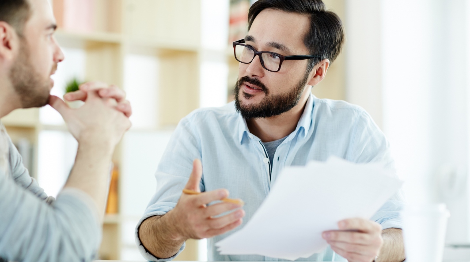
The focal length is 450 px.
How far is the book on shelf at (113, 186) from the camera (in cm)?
254.5
